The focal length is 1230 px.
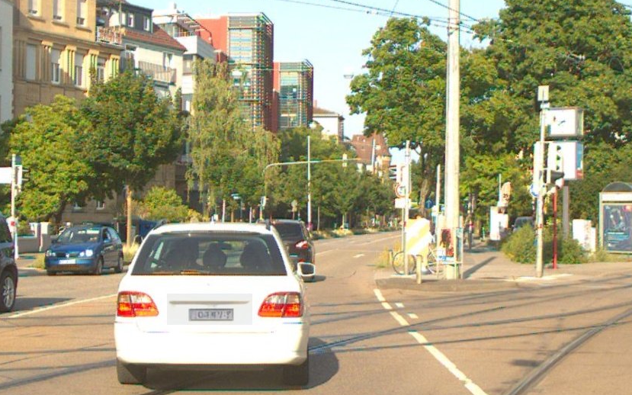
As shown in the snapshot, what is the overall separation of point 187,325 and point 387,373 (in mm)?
3408

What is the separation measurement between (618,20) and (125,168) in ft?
108

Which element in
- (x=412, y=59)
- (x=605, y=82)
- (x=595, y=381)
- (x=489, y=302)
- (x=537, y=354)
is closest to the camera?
(x=595, y=381)

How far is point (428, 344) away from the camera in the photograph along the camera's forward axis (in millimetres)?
16313

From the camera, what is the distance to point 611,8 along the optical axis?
228 ft

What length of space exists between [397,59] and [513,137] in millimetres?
10798

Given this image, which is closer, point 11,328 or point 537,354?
point 537,354

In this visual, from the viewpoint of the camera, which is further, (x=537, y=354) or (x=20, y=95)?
(x=20, y=95)

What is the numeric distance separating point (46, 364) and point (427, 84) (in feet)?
153

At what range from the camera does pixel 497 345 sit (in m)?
16.3

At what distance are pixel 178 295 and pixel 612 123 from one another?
54482 mm

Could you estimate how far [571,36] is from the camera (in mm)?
60456

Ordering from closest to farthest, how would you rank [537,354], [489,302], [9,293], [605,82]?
[537,354], [9,293], [489,302], [605,82]

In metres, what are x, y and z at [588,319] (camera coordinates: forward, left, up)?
(21.13, -4.61, -1.98)

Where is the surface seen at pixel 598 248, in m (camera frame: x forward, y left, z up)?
(48.49, -10.90, -1.90)

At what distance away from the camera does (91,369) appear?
12.9m

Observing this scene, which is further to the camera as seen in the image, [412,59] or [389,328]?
[412,59]

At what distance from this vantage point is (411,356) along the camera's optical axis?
47.9ft

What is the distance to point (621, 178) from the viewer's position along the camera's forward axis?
5897 centimetres

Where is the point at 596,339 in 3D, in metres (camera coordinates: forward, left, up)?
(17.42, -3.90, -1.89)

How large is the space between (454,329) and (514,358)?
4339 millimetres

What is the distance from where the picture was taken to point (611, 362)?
1446 cm

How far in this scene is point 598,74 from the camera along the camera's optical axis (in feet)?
198
